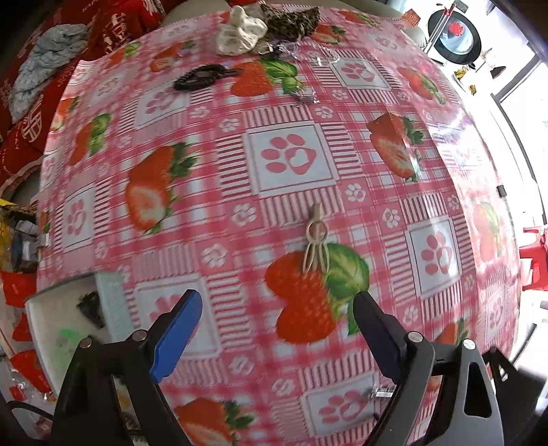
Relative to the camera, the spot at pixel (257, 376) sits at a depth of 147 millimeters.
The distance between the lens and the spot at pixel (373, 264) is 165 millimeters.
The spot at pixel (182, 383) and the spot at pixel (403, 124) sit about 357 millimeters from each other.
